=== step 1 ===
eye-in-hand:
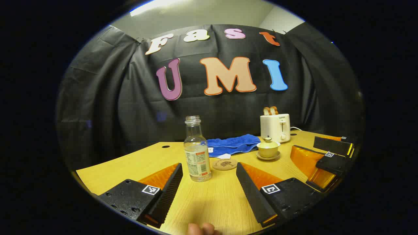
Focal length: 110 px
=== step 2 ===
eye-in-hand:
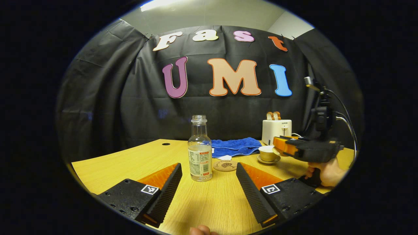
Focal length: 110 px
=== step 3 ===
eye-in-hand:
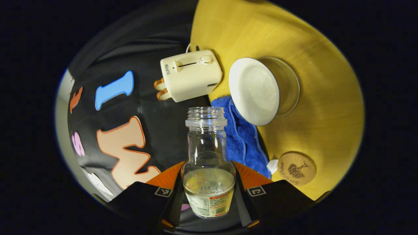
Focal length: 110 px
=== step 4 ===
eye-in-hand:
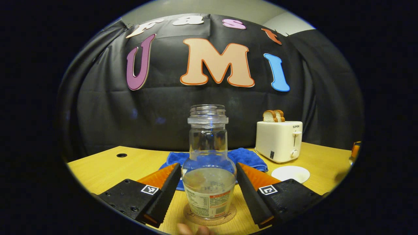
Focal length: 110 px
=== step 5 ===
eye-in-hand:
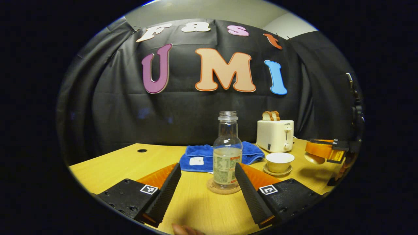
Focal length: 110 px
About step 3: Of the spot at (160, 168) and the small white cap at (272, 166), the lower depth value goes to the small white cap at (272, 166).
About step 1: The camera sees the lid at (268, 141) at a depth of 325 mm.
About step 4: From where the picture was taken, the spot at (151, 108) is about 414 mm away.
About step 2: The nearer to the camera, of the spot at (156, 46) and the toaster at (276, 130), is the toaster at (276, 130).
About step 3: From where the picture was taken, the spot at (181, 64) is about 242 mm away.
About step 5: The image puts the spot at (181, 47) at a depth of 483 mm.
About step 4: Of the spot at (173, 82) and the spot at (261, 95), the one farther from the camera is the spot at (261, 95).
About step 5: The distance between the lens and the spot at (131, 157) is 332 mm.
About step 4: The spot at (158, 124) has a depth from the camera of 429 mm.
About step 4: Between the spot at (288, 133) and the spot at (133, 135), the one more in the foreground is the spot at (288, 133).
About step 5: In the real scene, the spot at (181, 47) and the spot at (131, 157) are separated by 722 mm, point to point.
